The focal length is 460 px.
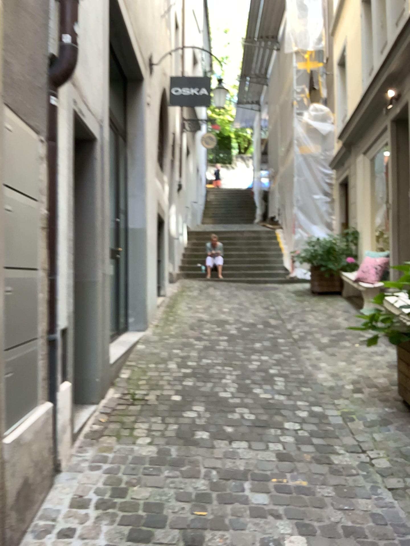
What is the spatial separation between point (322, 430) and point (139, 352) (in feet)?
7.20

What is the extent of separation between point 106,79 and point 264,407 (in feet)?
9.14

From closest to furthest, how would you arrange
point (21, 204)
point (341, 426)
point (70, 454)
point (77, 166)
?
point (21, 204)
point (70, 454)
point (341, 426)
point (77, 166)

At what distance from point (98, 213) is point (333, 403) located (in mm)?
2283

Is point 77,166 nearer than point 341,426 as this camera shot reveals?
No

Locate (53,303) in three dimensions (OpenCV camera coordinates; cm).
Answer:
(-78, 16, 234)

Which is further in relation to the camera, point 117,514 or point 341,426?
point 341,426

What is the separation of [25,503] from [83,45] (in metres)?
2.91

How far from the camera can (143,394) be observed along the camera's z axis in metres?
3.51

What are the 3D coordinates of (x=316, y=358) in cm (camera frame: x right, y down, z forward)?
(109, 86, 455)

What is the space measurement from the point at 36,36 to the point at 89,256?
63.9 inches

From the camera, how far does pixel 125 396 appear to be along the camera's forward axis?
3.46m

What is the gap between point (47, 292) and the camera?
2260 mm

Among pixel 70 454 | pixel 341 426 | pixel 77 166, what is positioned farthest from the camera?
pixel 77 166

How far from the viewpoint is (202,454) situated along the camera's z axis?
8.59ft

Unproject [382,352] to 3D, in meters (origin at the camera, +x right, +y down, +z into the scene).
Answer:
(1.75, 0.80, 4.57)

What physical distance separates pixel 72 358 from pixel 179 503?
146 centimetres

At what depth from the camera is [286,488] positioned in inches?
90.7

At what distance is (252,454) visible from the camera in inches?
104

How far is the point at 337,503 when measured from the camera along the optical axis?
7.21 ft

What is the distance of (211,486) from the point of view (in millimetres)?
2297

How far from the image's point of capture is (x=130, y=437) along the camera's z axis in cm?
281
